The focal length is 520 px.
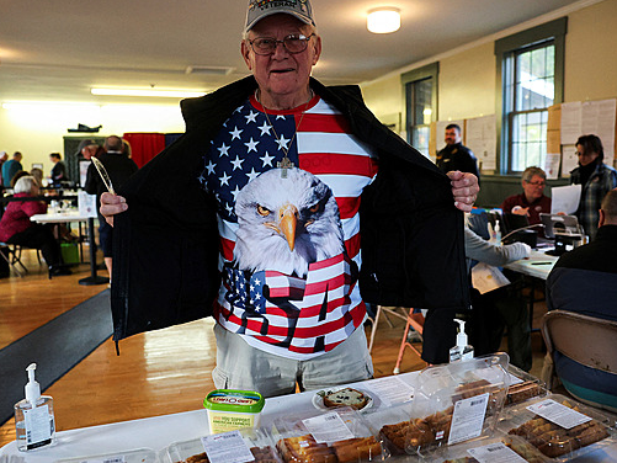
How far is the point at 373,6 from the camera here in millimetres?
5718

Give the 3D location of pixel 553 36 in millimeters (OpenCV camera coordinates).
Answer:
(2921, -2328, 6226)

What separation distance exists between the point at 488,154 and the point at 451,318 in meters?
5.44

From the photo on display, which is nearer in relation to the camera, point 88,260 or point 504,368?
point 504,368

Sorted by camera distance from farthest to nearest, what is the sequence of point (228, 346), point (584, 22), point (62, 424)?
point (584, 22) > point (62, 424) > point (228, 346)

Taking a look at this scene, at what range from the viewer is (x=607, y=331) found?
1936 millimetres

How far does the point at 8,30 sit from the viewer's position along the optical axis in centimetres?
640

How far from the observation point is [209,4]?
5.48 metres

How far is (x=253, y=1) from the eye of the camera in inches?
56.4

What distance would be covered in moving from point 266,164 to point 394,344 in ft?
9.59

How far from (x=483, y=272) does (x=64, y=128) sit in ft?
47.9

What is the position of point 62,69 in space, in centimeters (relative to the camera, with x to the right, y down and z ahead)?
(-439, -289, 916)

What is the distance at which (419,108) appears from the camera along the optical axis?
972 centimetres

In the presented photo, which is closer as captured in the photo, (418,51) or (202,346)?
(202,346)

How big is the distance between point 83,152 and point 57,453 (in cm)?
750

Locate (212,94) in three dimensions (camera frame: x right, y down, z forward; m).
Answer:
(-0.29, -0.41, 1.53)

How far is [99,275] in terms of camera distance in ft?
22.3

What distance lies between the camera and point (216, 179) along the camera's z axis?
148 centimetres

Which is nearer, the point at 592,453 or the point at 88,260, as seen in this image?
the point at 592,453

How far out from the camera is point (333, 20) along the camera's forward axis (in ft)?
20.4

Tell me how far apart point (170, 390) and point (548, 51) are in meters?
6.05

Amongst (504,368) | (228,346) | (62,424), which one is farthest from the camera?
(62,424)

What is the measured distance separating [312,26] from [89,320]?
168 inches
